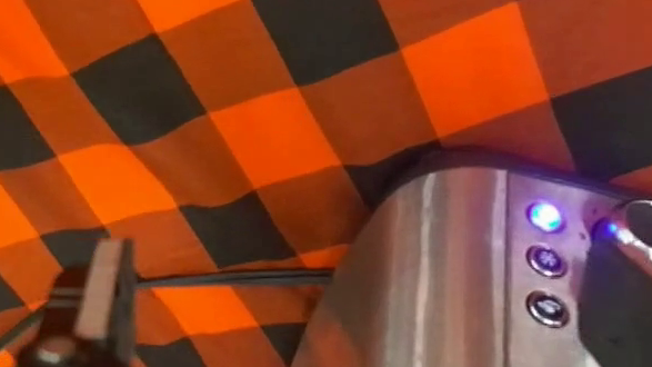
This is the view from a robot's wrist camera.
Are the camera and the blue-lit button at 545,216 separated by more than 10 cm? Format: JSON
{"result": true}
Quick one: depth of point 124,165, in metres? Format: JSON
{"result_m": 0.335}
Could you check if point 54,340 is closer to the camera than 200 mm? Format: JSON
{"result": true}
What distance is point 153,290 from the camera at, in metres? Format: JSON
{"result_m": 0.383}
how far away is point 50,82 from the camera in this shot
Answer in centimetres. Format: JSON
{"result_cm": 31.4}
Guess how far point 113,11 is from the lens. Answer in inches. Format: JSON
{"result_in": 11.4}
